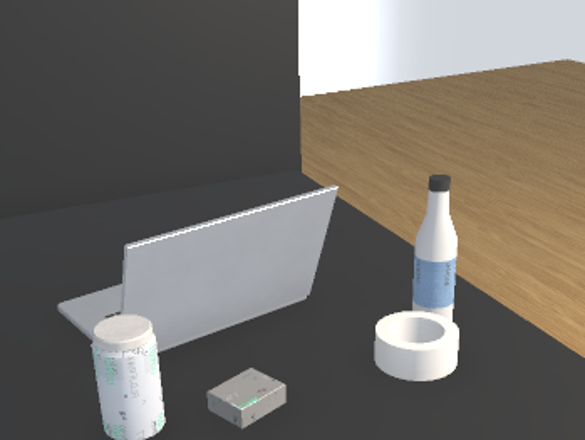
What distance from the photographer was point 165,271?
1.115m

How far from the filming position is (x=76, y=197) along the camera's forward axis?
1.827 meters

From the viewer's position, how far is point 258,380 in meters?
1.079

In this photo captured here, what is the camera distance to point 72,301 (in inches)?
53.31

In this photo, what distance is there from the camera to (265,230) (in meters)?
1.196

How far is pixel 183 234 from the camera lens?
3.591 ft

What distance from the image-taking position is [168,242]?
3.563 ft

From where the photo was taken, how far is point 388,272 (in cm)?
145.6

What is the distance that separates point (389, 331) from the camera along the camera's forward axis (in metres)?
1.175

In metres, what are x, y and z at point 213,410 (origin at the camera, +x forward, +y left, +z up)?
(1.058, 0.103, -0.247)

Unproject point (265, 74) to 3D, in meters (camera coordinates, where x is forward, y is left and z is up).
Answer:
(1.920, 0.064, 0.325)

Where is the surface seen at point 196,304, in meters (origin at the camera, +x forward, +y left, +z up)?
(1.201, 0.140, -0.123)

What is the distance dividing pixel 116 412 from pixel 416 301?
49.3cm

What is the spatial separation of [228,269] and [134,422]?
291mm

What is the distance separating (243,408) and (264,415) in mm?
44
